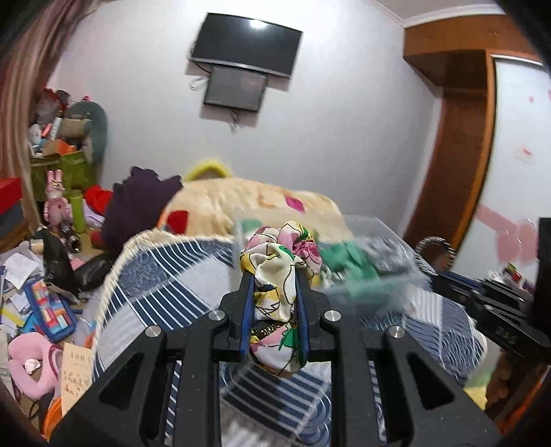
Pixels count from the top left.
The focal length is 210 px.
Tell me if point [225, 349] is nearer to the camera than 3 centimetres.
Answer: No
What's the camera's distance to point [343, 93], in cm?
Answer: 143.4
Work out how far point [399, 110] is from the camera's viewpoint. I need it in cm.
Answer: 159.0
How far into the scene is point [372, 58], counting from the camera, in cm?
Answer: 131.7
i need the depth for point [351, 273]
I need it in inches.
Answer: 9.7
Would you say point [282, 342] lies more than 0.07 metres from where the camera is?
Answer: Yes
